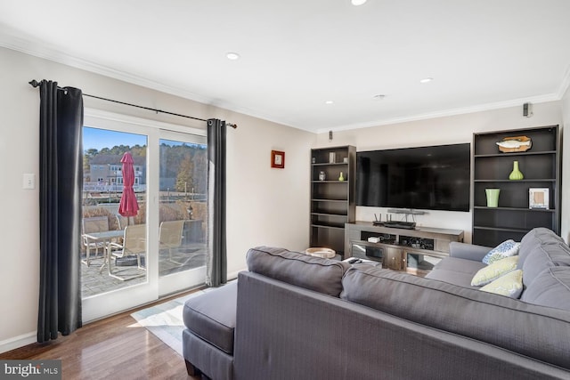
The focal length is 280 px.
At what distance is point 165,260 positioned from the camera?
3.32 m

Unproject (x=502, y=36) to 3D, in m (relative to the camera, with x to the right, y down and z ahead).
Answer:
(1.63, -1.15, 2.12)

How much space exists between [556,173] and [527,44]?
1.77 m

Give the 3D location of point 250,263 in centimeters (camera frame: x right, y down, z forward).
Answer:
(-20, 42, 162)

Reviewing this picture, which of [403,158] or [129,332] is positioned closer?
[129,332]

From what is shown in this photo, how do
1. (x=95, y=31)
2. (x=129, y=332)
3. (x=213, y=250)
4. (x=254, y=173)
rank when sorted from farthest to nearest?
(x=254, y=173) > (x=213, y=250) > (x=129, y=332) > (x=95, y=31)

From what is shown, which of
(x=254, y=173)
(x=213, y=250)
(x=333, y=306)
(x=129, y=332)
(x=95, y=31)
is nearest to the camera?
(x=333, y=306)

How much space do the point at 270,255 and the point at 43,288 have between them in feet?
6.66

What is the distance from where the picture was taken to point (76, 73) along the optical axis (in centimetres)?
255

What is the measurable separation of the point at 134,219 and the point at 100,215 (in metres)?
0.33

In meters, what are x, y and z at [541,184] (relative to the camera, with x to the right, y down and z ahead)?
(3.17, -0.07, 3.49)

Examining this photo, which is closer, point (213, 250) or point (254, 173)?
point (213, 250)

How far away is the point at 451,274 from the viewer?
8.39 feet

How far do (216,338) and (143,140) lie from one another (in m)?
2.27

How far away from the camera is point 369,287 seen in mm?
1207

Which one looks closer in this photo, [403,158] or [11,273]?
[11,273]

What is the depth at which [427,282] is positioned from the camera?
117 centimetres

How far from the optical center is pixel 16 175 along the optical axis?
2240 millimetres

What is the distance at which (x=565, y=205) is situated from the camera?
9.62 ft

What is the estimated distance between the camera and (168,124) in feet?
10.6

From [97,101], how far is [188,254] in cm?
197

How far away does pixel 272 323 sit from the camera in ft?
4.65

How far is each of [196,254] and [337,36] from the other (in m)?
2.93
